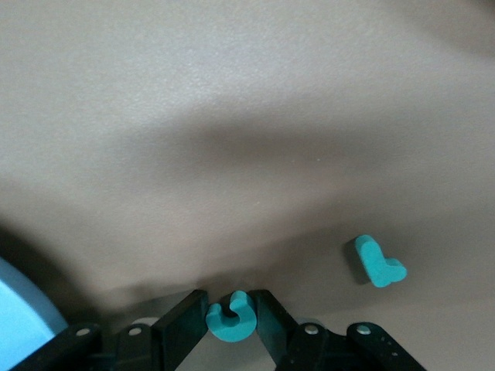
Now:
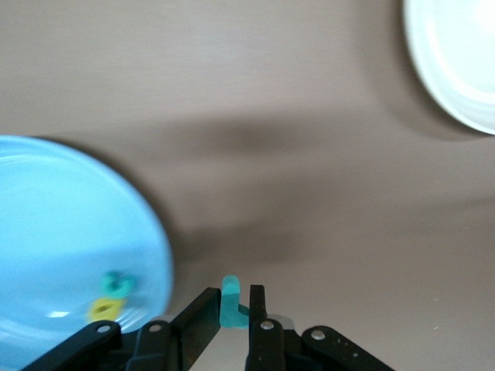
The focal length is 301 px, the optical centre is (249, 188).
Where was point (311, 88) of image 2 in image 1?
[272, 20]
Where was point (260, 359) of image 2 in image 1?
on the gripper
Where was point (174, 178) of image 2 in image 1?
[82, 218]
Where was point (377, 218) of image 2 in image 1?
[445, 228]
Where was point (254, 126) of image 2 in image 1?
[189, 108]
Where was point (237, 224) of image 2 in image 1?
[201, 275]
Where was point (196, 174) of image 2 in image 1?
[114, 206]
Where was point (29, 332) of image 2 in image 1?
out of view
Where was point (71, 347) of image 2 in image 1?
on the gripper
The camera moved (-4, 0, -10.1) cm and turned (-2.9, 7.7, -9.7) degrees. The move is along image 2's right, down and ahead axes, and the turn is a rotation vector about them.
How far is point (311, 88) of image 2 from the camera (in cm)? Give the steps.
Same point in image 1: (272, 20)
Lens distortion: small
With the camera's turn undone = (272, 20) rotated by (2.9, -7.7, 9.7) degrees = (262, 4)
Parallax in y = 4 - 88 = -84 px
Pixels from centre = 4 - 188 = -184 px
Depth = (focal length × move down - pixels from centre × move ahead) / parallax = (301 × 0 - (-184) × (-10.1)) / (-84) = (0 - 1858.4) / (-84) = -1858.4 / (-84) = 22.1 cm
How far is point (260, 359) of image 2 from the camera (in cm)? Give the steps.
Same point in image 1: it moves with the camera, so can't triangulate
Estimated depth ≈ 9.1 cm
